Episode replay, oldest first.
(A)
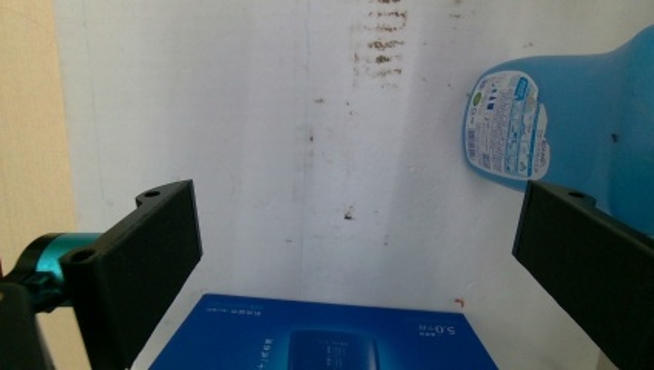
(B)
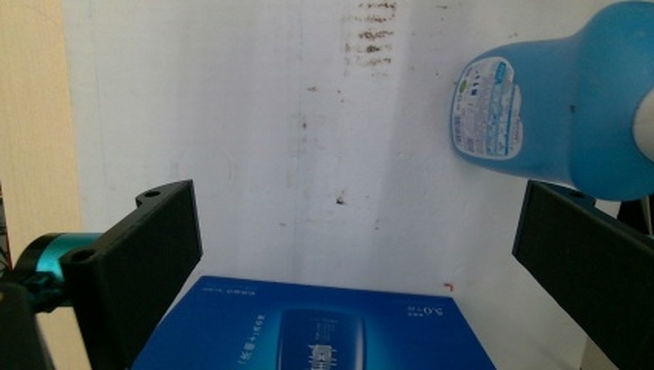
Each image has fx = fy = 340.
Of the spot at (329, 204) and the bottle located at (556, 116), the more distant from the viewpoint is the spot at (329, 204).
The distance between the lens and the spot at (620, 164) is 5.2 in.
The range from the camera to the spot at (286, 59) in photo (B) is 11.3 in.
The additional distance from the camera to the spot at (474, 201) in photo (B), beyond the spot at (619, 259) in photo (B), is 9.5 in.
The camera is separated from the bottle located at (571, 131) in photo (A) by 6.1 in.
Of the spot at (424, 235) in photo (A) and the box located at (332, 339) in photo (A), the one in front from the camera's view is the box located at (332, 339) in photo (A).
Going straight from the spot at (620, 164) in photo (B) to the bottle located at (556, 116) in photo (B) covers 1.3 in.
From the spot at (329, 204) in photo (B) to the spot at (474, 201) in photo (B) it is 5.3 in.
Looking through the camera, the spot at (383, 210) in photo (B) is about 12.2 in away.
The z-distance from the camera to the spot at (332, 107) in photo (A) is 11.0 in.
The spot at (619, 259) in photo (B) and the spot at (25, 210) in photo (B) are 18.1 in apart.
